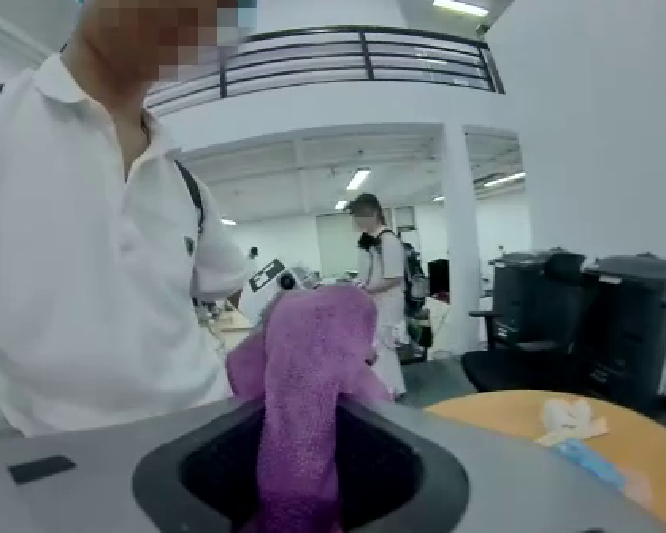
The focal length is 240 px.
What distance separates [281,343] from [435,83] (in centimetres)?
314.0

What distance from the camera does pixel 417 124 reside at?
213.9 centimetres

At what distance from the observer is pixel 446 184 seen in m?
2.308

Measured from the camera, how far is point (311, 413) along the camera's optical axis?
8.3cm

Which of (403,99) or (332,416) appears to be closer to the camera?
(332,416)

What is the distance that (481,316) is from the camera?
150.4 cm

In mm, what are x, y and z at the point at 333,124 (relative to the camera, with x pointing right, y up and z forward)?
(29, 1365, 2134)

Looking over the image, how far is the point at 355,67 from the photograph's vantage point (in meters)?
2.208

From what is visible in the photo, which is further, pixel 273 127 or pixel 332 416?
pixel 273 127

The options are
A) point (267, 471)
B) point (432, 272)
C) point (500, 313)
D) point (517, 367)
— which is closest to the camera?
point (267, 471)

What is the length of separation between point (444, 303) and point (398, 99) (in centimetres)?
248.8

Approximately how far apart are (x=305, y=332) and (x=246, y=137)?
101.21 inches

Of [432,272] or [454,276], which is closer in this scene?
[454,276]

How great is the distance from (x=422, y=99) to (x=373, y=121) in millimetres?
586

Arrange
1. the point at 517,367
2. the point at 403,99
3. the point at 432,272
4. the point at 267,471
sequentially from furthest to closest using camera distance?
1. the point at 432,272
2. the point at 403,99
3. the point at 517,367
4. the point at 267,471

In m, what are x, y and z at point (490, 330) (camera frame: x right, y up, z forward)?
(1.098, -0.428, 1.490)

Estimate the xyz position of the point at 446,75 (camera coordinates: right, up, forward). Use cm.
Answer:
(136.1, 221.7, 229.5)

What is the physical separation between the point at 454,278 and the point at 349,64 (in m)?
2.565

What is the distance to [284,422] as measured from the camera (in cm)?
8.1

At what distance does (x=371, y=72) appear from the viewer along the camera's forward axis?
2.219m

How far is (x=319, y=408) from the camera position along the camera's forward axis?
0.084 meters

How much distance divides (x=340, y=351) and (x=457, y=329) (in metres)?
2.723

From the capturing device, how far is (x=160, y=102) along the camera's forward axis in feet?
6.878
